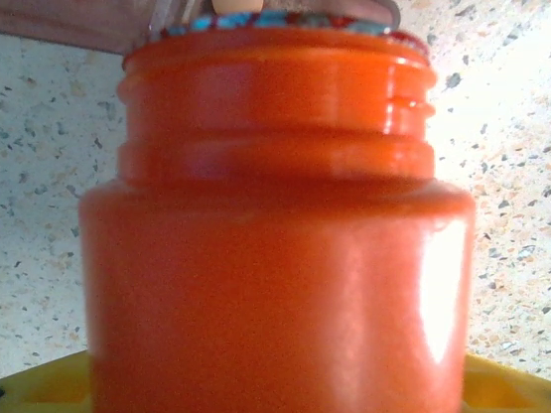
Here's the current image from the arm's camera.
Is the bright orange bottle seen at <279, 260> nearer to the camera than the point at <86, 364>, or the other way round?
The bright orange bottle seen at <279, 260>
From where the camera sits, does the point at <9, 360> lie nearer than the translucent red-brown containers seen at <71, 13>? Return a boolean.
False
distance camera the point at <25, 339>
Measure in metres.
About 0.134 metres
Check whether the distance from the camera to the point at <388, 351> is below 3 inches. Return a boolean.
True
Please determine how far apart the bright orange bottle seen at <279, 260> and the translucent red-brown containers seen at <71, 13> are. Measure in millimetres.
About 80 millimetres
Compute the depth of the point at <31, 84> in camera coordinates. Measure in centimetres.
About 9.5 centimetres
